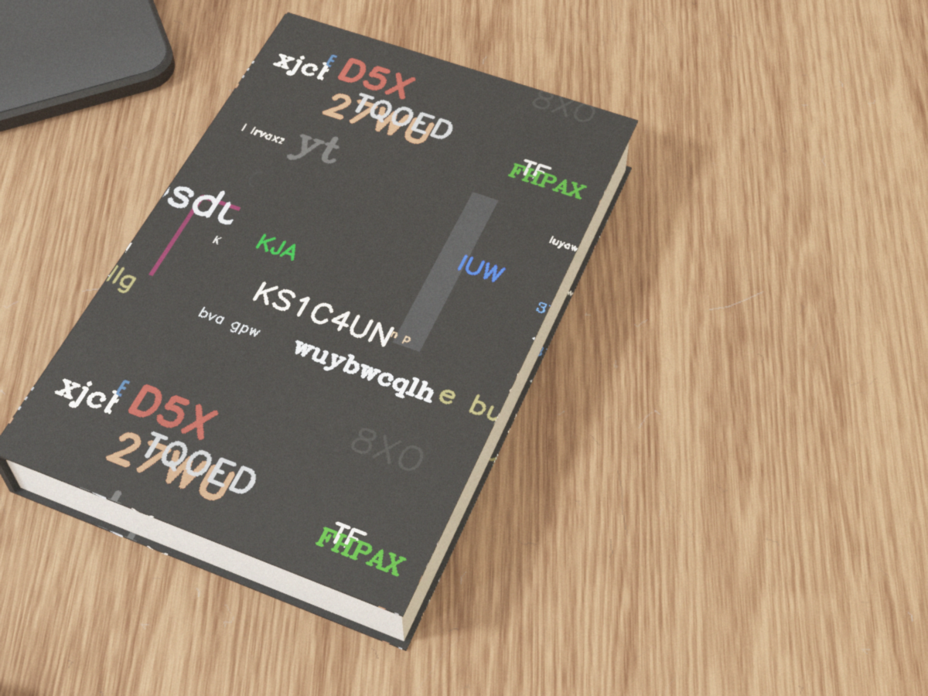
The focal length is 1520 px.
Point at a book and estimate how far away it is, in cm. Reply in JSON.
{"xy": [326, 325], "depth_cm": 42.4}
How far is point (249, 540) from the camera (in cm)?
38.8
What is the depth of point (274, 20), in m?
0.52
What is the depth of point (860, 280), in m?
0.46
